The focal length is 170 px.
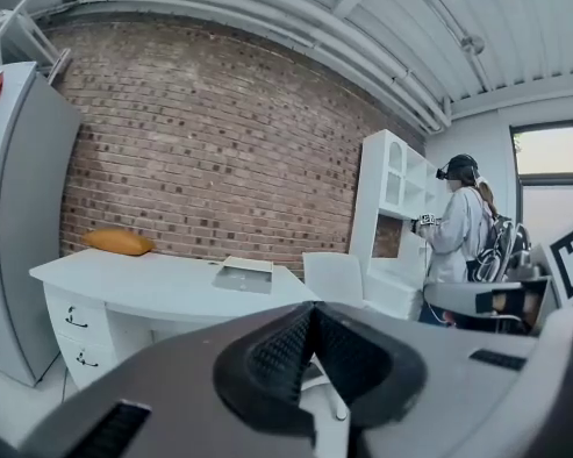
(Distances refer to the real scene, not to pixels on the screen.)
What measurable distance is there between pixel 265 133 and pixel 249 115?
168 millimetres

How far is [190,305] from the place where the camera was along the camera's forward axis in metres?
0.549

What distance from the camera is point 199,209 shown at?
1044 mm

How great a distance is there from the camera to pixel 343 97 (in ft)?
4.317

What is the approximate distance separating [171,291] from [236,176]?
770 mm

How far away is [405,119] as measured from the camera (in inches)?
65.57

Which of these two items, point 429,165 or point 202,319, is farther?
point 429,165

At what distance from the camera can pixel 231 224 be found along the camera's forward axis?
1124 mm

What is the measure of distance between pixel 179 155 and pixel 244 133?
17.43 inches

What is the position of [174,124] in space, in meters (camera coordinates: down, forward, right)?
(-0.637, 0.917, -0.722)

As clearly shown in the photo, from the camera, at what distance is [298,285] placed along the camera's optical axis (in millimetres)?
901

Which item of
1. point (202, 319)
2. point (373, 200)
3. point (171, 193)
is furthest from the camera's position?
point (373, 200)

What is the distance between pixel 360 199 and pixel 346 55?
1277 mm

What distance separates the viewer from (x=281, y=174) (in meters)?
1.205

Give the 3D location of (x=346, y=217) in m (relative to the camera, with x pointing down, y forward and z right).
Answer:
(-0.093, 1.447, 0.520)

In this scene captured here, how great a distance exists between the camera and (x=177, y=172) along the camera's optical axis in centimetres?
96.9

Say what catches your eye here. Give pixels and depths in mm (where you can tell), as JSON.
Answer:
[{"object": "grey refrigerator", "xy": [4, 210]}, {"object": "brick wall", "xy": [212, 152], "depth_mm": 1026}]

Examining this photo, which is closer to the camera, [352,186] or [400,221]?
[352,186]
